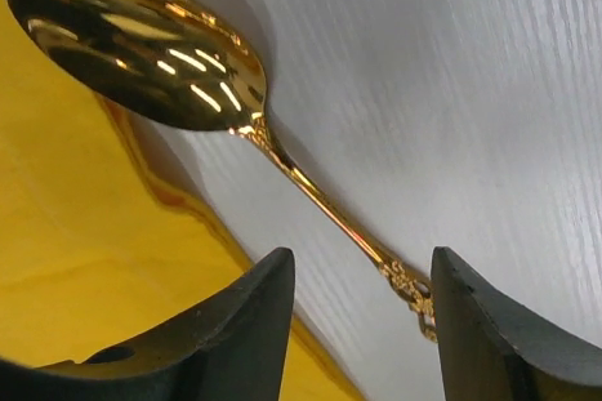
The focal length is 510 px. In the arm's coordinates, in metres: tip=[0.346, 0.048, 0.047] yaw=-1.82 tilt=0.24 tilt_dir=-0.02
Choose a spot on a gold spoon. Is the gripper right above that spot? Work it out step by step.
Gold spoon: pixel (142, 43)
Going straight down, the gripper lands at: (367, 192)
Offset right in the picture ≈ -0.052 m
Offset up in the picture ≈ 0.062 m
Picture right, in the arm's axes = (cos(yaw), sin(yaw)) = (cos(-1.82), sin(-1.82)) = (-0.247, -0.969)
Picture up, in the arm's axes = (-sin(yaw), cos(yaw)) = (0.969, -0.247)
Move = offset right × picture right + offset up × picture up = -0.052 × (-0.247, -0.969) + 0.062 × (0.969, -0.247) = (0.073, 0.035) m
Goal = tip + move = (0.346, 0.048) + (0.073, 0.035) = (0.419, 0.083) m
Length of the move = √(0.073² + 0.035²) = 0.081 m
Lined up (within 0.02 m)? 0.081 ≥ 0.02, so no
